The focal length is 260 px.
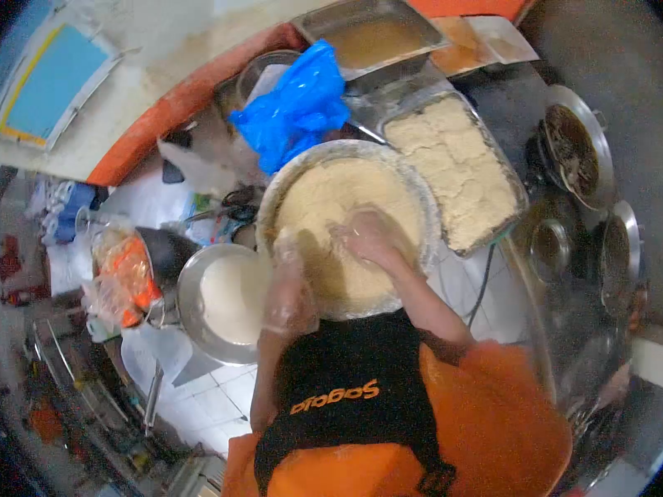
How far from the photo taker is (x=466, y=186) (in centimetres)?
50.9

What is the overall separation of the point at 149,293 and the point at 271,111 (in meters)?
0.450

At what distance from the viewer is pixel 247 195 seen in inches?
21.85

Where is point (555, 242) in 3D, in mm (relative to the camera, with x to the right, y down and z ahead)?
(871, -15, 709)

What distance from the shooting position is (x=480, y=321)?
1.440 meters

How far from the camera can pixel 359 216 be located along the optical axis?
1.504 ft

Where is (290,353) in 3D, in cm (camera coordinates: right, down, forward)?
(-6.0, 15.3, 34.7)

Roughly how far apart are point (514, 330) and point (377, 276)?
5.024 ft

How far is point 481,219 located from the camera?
506 mm

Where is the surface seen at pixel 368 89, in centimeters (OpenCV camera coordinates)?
(9.4, -41.6, 57.3)

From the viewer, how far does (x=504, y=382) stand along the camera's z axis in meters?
0.251

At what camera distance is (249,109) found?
438mm

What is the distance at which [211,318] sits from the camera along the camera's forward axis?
1.845 feet

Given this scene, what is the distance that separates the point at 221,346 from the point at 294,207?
370mm

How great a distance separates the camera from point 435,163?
503 millimetres

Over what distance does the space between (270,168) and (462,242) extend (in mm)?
442
